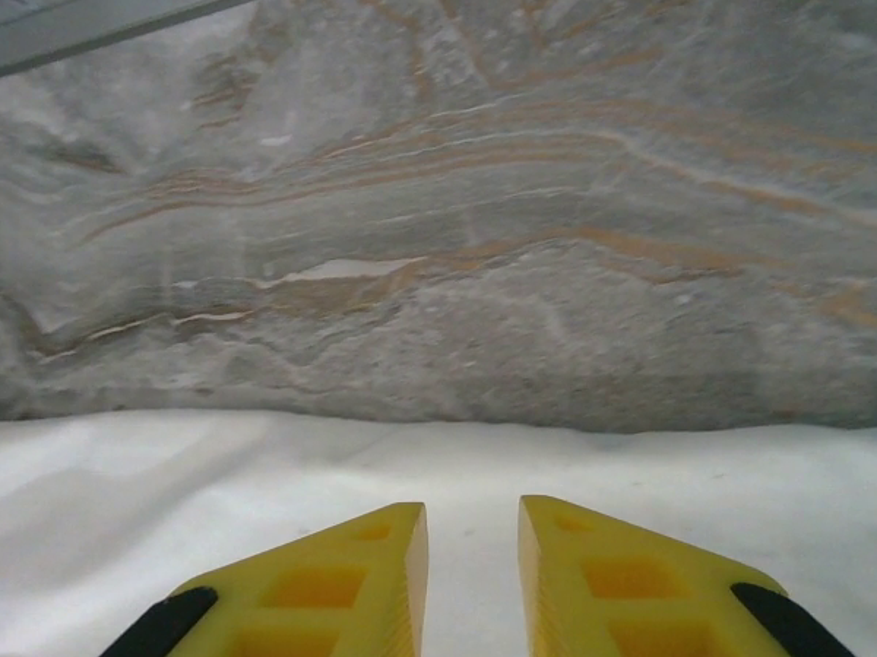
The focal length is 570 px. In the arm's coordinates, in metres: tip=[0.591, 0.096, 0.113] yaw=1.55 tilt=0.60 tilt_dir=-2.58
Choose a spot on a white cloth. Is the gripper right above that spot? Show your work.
White cloth: pixel (122, 505)
Where the gripper would land: (570, 439)
Offset right in the picture ≈ -0.193 m
Offset up in the picture ≈ -0.037 m
Picture right, in the arm's axes = (cos(yaw), sin(yaw)) = (cos(1.55), sin(1.55)) = (0.021, 1.000)
Picture up, in the arm's axes = (-sin(yaw), cos(yaw)) = (-1.000, 0.021)
Move = offset right × picture right + offset up × picture up = -0.193 × (0.021, 1.000) + (-0.037) × (-1.000, 0.021) = (0.033, -0.194) m
Target = tip + move = (0.591, 0.096) + (0.033, -0.194) = (0.624, -0.098) m
Length of the move = √(0.033² + (-0.194)²) = 0.197 m
Lined up (within 0.02 m)? 0.197 ≥ 0.02, so no
